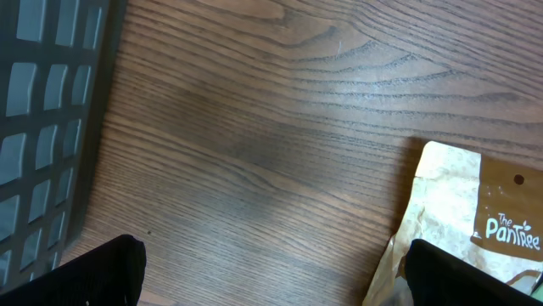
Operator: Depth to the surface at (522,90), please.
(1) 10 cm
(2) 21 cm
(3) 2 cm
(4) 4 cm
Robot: 2
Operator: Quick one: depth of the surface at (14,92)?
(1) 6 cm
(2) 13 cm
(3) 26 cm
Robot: 2
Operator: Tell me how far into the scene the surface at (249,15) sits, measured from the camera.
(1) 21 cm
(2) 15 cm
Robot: 1
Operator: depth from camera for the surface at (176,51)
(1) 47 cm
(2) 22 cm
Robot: 2
